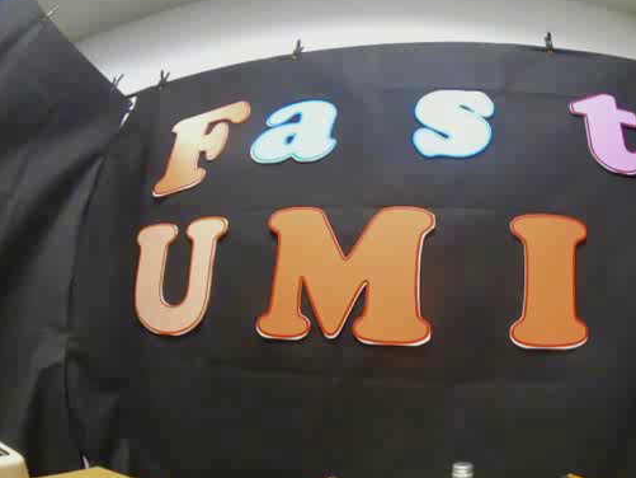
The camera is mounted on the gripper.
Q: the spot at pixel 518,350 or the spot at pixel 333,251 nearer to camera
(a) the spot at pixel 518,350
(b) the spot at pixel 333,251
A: (a) the spot at pixel 518,350
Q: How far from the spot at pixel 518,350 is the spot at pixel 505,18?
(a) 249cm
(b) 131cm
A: (b) 131cm
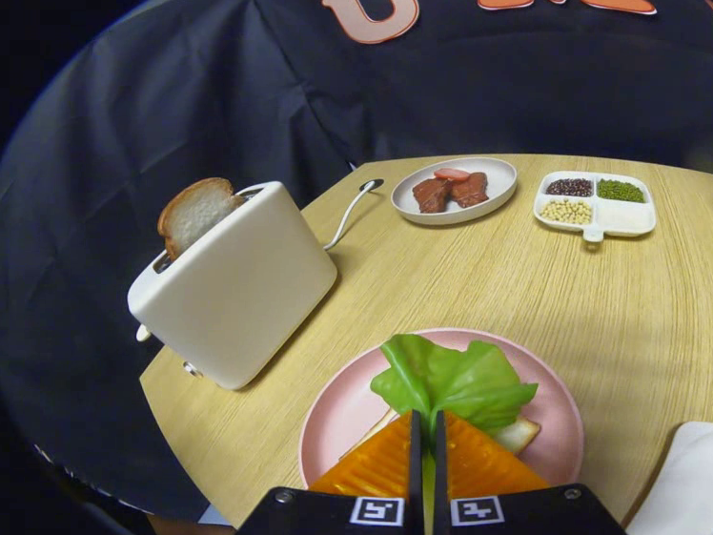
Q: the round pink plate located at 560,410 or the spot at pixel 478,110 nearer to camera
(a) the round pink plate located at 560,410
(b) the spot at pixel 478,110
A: (a) the round pink plate located at 560,410
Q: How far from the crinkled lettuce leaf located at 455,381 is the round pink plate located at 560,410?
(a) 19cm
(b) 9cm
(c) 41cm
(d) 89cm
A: (b) 9cm
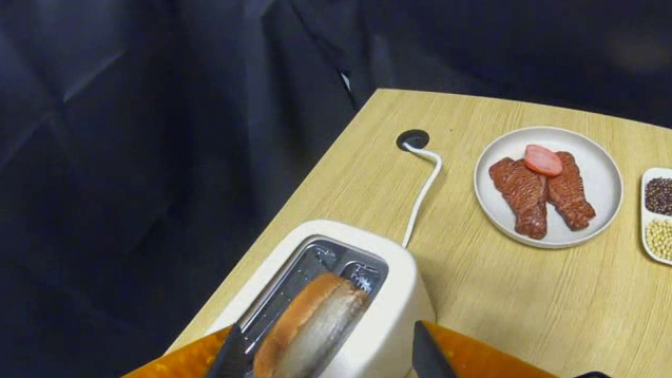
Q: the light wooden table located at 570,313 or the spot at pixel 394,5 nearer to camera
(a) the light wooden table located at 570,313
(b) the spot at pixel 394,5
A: (a) the light wooden table located at 570,313
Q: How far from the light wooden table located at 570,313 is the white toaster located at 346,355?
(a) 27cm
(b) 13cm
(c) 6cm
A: (a) 27cm
